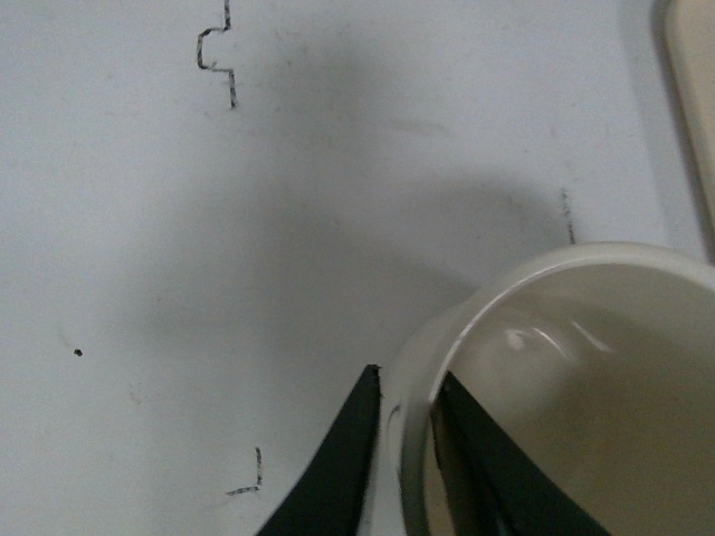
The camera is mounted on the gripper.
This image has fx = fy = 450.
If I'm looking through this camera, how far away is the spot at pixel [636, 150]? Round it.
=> 19 cm from the camera.
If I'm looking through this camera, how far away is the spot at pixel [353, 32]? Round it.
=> 20 cm from the camera.
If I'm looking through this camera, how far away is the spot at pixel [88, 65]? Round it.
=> 19 cm from the camera.
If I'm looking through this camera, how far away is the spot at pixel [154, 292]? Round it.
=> 17 cm from the camera.
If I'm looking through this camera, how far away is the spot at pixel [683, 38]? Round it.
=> 20 cm from the camera.
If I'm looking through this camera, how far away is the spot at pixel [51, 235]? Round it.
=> 17 cm from the camera.
